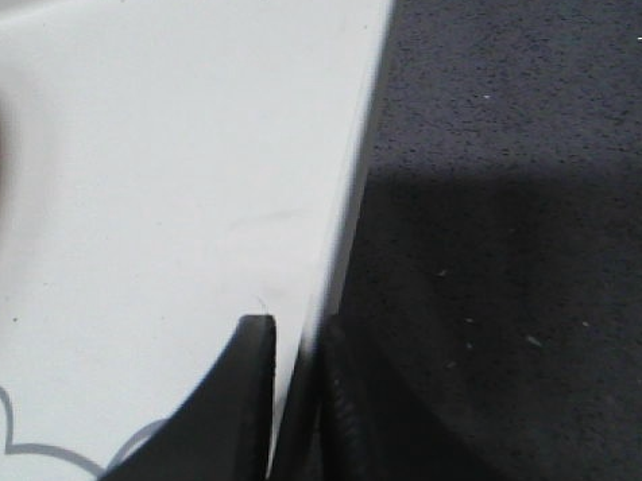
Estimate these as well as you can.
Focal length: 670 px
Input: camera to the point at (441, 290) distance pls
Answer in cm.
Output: 31.3 centimetres
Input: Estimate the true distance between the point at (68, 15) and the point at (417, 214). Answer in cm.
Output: 19.5 centimetres
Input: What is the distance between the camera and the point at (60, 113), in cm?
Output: 21.7 centimetres
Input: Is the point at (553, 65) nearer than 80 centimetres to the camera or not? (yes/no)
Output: yes
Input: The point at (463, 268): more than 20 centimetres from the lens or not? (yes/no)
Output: yes
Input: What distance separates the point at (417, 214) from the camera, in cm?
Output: 35.2 centimetres
